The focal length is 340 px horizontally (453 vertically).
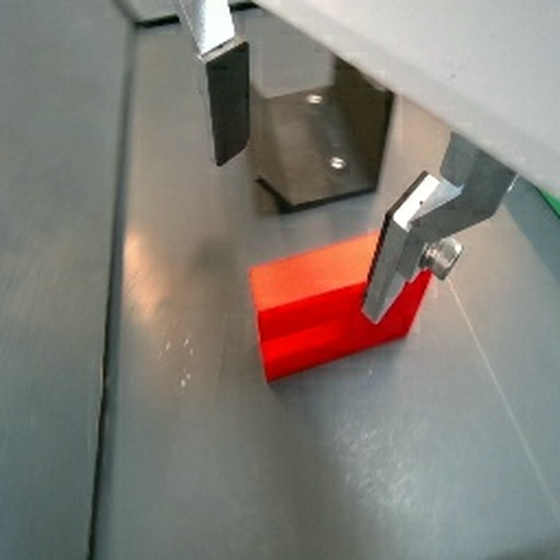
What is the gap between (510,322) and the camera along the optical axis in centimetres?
23.6

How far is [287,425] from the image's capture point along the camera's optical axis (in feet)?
0.70

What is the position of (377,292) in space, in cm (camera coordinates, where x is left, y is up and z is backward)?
(-3.9, -0.3, -12.8)

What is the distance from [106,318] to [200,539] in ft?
0.42

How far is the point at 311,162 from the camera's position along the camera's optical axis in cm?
30.6

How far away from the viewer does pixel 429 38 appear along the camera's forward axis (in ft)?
0.21

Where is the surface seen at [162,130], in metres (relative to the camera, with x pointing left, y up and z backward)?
(0.114, 0.117, -0.351)

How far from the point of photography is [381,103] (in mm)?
252

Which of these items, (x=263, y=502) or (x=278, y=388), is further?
(x=278, y=388)

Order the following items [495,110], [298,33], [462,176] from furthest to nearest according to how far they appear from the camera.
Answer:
[298,33]
[462,176]
[495,110]

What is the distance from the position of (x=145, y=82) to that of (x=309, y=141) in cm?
21.0

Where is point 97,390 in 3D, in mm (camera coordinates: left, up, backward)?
(112, -52, -215)

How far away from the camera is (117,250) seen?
0.28 m

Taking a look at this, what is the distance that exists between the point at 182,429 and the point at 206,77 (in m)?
0.15

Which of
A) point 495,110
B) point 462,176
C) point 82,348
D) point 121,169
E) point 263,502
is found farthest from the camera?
point 121,169

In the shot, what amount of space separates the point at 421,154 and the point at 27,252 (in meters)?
0.32

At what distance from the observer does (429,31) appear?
0.210 feet

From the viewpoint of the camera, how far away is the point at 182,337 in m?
0.24

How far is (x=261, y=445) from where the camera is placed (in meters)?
0.21

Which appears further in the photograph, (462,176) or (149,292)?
(149,292)

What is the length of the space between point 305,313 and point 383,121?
0.14m

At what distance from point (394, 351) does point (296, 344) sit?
0.243 feet

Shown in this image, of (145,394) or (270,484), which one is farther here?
(145,394)
